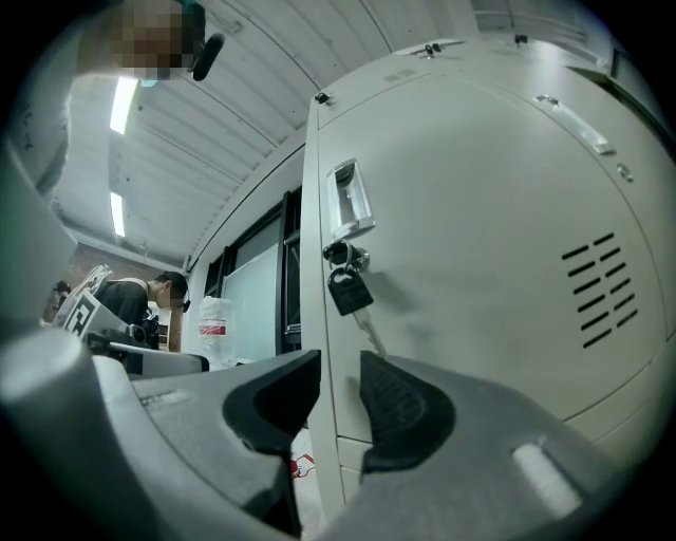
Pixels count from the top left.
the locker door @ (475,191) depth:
10 cm.
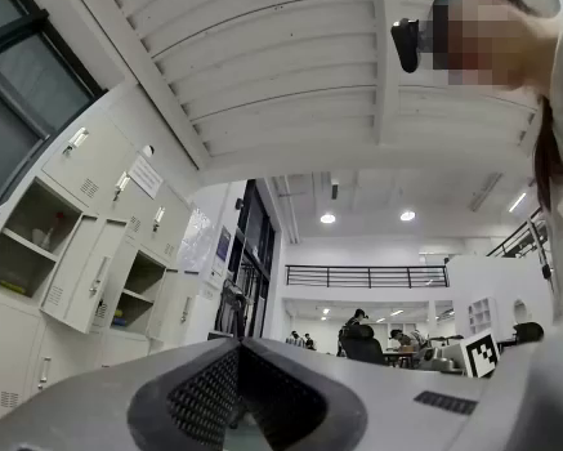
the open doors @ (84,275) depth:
44 cm.
